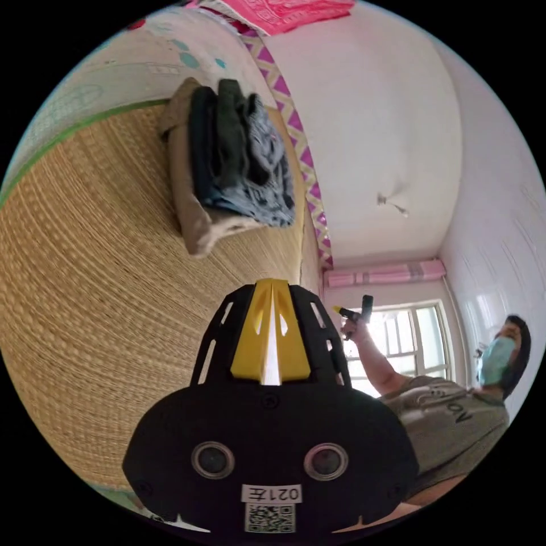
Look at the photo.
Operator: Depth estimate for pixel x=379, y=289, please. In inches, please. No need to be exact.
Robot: 97 in
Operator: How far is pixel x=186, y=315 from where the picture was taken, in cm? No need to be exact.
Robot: 26 cm
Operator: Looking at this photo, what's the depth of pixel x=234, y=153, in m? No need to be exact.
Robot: 0.22 m
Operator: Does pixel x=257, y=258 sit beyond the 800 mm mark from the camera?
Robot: no
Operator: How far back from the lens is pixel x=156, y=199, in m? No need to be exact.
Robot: 0.20 m
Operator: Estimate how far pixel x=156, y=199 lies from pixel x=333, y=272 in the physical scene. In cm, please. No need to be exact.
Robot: 296 cm
